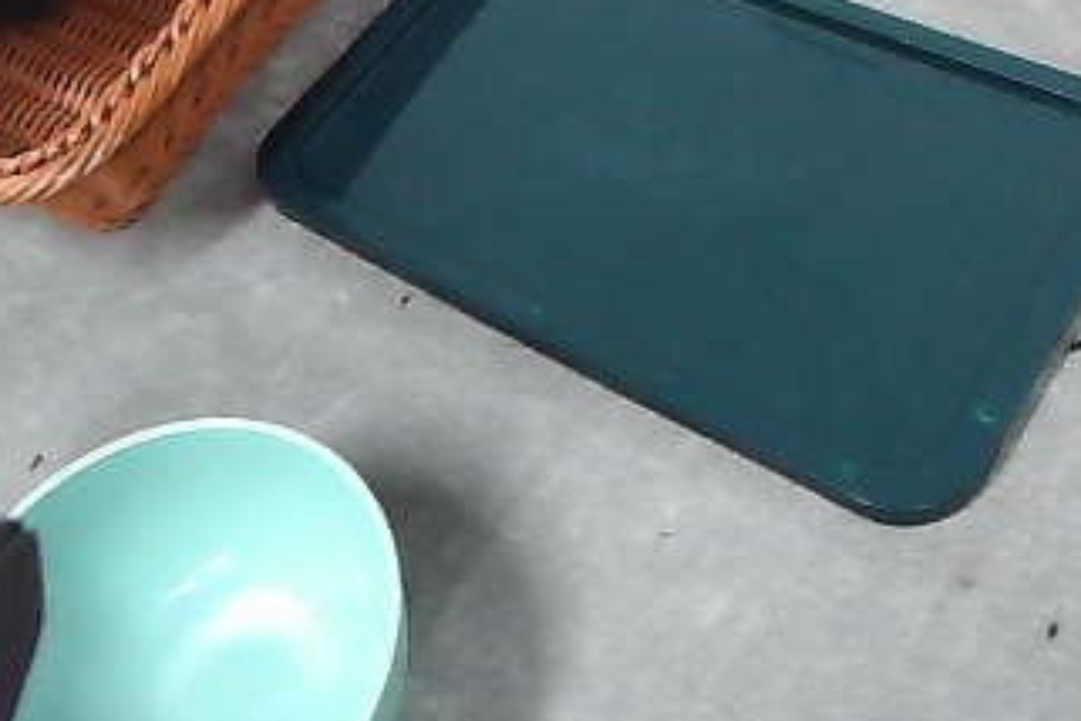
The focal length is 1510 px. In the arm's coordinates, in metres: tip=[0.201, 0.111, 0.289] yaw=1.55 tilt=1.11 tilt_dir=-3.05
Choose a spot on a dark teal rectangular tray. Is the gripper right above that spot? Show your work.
Dark teal rectangular tray: pixel (816, 224)
Going straight down, the gripper lands: below the image
Error right in the image ≈ 0.014 m
Error up in the image ≈ 0.247 m
Image right, in the arm's axes = (cos(yaw), sin(yaw)) = (cos(1.55), sin(1.55)) = (0.021, 1.000)
Image up, in the arm's axes = (-sin(yaw), cos(yaw)) = (-1.000, 0.021)
Move = error right × image right + error up × image up = 0.014 × (0.021, 1.000) + 0.247 × (-1.000, 0.021) = (-0.247, 0.019) m
Target = tip + move = (0.201, 0.111) + (-0.247, 0.019) = (-0.046, 0.130) m
Length of the move = √((-0.247)² + 0.019²) = 0.248 m
Lined up (within 0.02 m)? 0.248 ≥ 0.02, so no
